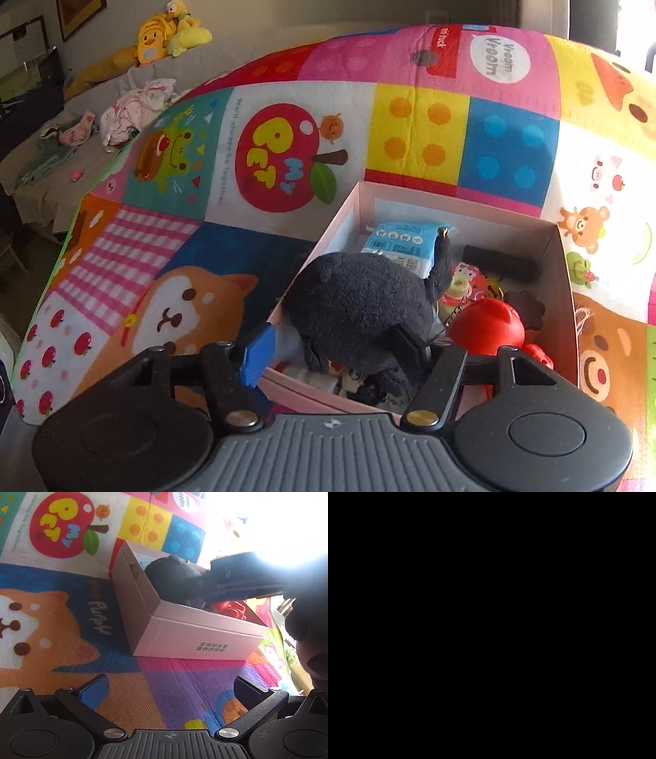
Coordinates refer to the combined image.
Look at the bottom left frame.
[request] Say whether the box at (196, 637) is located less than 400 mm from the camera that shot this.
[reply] Yep.
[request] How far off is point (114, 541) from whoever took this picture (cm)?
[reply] 32.6
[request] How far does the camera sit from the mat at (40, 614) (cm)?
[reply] 18.0
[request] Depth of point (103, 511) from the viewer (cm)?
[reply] 29.9
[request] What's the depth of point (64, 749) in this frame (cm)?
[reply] 4.7
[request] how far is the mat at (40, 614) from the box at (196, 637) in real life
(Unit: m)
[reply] 0.173
